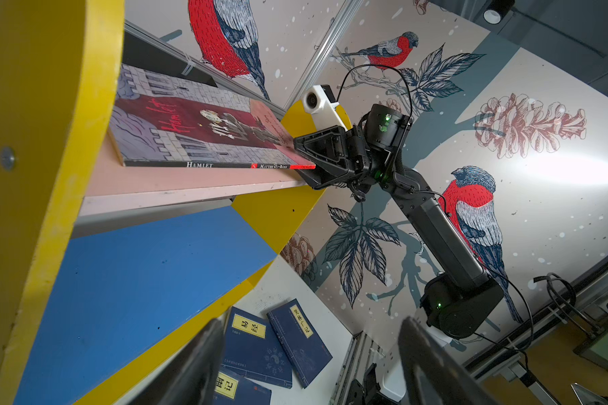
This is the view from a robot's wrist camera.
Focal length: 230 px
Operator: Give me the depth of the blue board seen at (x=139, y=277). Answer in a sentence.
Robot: The depth is 36.7 centimeters.
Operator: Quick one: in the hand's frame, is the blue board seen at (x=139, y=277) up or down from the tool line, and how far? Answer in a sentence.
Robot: Go 18.5 centimeters down.
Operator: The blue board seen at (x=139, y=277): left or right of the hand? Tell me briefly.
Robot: Left, judging by the image.
